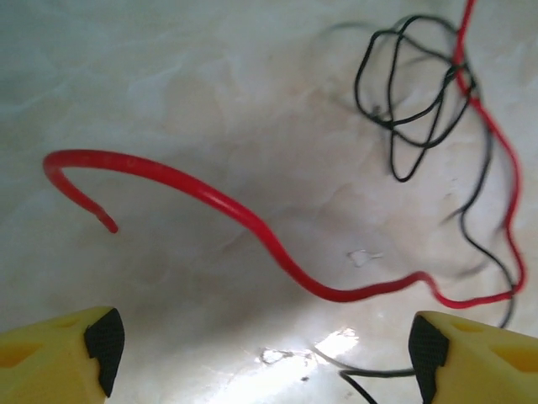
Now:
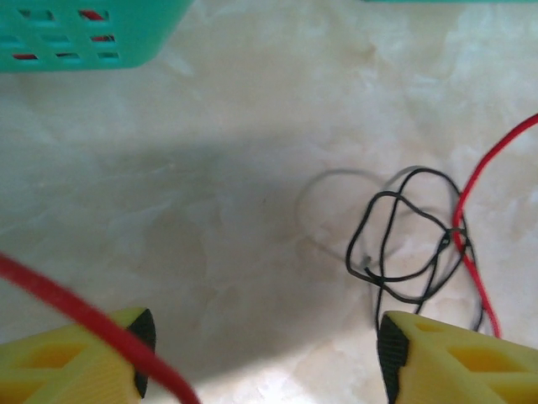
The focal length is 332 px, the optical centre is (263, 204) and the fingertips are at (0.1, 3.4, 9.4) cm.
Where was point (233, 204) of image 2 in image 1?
[242, 62]
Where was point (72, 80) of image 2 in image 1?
out of view
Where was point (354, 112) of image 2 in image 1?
out of view
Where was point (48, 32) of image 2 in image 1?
out of view
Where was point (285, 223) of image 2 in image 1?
[294, 78]
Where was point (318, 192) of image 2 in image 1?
[322, 47]
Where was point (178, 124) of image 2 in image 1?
out of view
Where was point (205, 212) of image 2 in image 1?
[216, 71]
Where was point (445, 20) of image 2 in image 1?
out of view
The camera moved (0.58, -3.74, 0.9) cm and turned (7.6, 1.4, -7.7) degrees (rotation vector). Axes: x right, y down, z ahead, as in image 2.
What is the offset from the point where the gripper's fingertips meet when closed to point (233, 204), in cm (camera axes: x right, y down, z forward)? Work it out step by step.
Same point in image 1: (242, 62)
Lens distortion: small
Corrected for the turn = (242, 62) rotated by (-7.6, -1.4, 7.7) degrees = (251, 109)
Parallax in y = 109 - 204 = -95 px
Pixels from centre = 109 - 204 = -95 px
Depth = (focal length * move down - pixels from centre * move ahead) / parallax = (332 * (-3.74) - (-95) * 0.9) / (-95) = (-1241.68 - (-85.5)) / (-95) = -1156.18 / (-95) = 12.2 cm
Right of the camera = (x - centre x) * depth / focal length = (233 - 263) * 12.2 / 332 = -1.1 cm
Down from the camera = (y - centre y) * depth / focal length = (204 - 204) * 12.2 / 332 = 0.0 cm
From the fingertips = (right, down, depth) - fingertips = (-1.1, 0.0, 12.2) - (0.1, 3.4, 9.4) = (-1.2, -3.4, 2.8) cm
Between the fingers? no
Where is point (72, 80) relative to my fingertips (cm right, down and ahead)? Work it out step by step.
Same point in image 1: out of view, so can't triangulate
Depth by eye: about 11.1 cm
Right of the camera = (x - centre x) * depth / focal length = (72 - 263) * 11.1 / 332 = -6.4 cm
Down from the camera = (y - centre y) * depth / focal length = (80 - 204) * 11.1 / 332 = -4.1 cm
From the fingertips = (right, down, depth) - fingertips = (-6.4, -4.1, 11.1) - (0.1, 3.4, 9.4) = (-6.5, -7.5, 1.7) cm
Between the fingers? no
